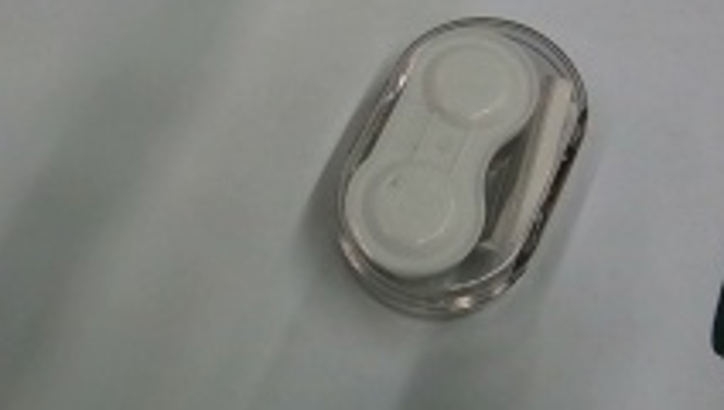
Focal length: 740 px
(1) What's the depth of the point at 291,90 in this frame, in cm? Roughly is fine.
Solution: It's 17cm away.
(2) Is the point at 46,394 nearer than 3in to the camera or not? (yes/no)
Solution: no
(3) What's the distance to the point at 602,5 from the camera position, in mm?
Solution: I'd estimate 184mm.
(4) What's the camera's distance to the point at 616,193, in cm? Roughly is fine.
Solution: 17cm or so.
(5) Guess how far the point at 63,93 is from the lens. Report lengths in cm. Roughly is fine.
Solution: That's 17cm.
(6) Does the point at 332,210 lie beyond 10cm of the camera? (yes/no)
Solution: yes
